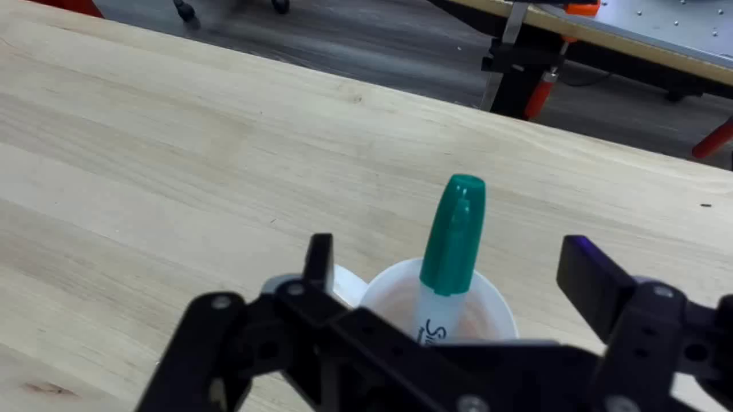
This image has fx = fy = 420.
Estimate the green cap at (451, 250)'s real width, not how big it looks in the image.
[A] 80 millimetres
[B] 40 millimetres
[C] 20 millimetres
C
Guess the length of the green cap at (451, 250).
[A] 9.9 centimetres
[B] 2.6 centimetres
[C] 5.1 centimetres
C
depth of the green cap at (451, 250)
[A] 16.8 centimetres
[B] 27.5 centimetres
A
